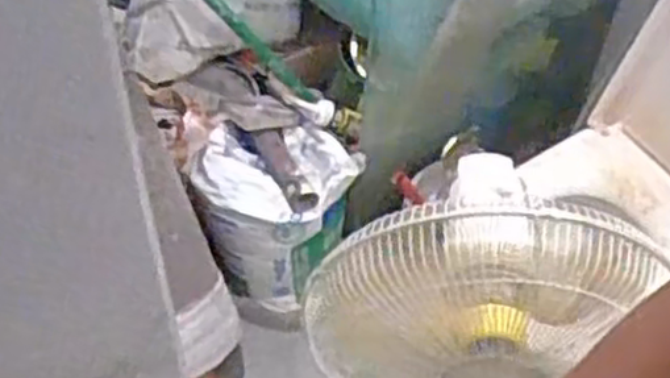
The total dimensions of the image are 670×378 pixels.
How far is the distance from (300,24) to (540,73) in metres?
0.47

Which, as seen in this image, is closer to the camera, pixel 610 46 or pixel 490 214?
pixel 490 214

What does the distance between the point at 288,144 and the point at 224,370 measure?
0.42 m

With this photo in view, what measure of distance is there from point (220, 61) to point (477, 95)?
504 millimetres

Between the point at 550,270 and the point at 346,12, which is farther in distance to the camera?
the point at 346,12

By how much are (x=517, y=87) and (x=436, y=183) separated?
264 mm

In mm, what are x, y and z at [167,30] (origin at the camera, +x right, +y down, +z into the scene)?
(-300, -283, 1721)

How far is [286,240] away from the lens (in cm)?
174.8

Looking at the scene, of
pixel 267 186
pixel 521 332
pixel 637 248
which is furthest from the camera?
pixel 267 186

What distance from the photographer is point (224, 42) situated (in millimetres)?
1769

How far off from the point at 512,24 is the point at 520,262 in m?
0.86

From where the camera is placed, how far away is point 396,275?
39.46 inches

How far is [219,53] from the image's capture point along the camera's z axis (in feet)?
5.83

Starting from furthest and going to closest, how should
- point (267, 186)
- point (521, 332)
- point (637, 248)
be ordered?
point (267, 186), point (521, 332), point (637, 248)

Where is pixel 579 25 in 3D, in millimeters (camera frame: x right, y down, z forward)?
(455, -303, 1770)

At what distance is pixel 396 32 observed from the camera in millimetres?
1673

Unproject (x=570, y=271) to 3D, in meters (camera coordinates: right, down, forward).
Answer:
(0.242, 0.085, 0.982)

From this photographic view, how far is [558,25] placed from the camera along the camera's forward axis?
1762mm

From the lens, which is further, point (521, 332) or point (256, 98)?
point (256, 98)

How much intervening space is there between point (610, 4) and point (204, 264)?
0.86 m

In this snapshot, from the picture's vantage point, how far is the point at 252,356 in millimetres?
1783

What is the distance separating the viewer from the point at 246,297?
6.058 feet

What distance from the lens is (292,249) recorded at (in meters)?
1.77
